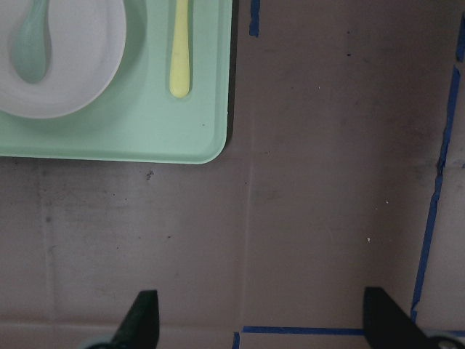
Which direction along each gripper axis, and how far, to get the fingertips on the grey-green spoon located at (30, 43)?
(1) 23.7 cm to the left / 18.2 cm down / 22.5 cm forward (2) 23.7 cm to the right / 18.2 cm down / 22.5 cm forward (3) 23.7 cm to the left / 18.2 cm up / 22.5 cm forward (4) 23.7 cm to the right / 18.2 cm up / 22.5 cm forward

(3)

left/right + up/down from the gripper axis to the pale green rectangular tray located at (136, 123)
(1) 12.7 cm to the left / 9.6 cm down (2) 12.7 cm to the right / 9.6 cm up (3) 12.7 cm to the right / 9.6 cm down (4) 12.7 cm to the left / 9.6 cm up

(4)

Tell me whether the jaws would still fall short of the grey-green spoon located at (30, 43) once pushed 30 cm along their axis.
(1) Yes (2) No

(2)

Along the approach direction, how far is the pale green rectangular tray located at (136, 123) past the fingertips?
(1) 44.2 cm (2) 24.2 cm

(2)

